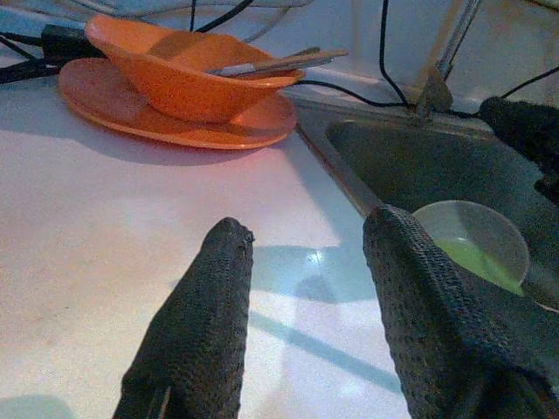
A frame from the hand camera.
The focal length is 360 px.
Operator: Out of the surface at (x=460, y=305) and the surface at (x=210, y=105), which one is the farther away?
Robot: The surface at (x=210, y=105) lies farther out.
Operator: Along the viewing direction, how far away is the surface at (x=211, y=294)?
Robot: Estimated at 0.07 meters.
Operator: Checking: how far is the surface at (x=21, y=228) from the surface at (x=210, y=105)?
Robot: Approximately 0.16 meters.
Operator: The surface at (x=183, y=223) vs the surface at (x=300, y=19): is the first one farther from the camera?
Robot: no
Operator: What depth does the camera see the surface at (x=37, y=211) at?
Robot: 0.19 meters, roughly.
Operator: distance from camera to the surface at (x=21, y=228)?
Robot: The camera is 0.18 meters from the surface at (x=21, y=228).
